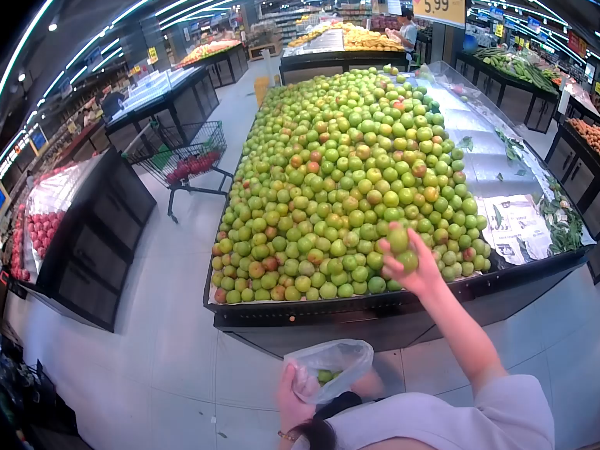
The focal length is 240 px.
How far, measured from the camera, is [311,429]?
214mm

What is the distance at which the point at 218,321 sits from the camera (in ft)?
2.146

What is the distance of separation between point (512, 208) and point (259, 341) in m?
1.107

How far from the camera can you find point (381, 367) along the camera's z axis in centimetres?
112.6

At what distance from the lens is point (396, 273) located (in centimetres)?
35.2

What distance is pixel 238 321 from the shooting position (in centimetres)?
65.1

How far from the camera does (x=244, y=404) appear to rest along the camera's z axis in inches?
43.73

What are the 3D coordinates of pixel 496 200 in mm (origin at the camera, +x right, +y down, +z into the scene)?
(661, -94, 606)

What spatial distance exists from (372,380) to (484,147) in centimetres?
129.7

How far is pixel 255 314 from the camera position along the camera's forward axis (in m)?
0.632

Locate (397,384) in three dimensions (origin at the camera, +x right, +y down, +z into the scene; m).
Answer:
(0.535, 0.909, 1.044)

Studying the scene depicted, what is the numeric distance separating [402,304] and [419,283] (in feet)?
0.886

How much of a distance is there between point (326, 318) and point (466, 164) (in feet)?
2.328

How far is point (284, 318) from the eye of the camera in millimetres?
637

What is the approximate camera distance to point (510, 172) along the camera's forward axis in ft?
2.030

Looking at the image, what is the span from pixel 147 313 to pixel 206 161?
126.6 centimetres

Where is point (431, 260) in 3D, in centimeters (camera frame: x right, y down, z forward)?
(21.1, 5.6, 34.2)

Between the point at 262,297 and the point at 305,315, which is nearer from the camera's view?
the point at 262,297

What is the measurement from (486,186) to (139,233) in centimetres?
266.0
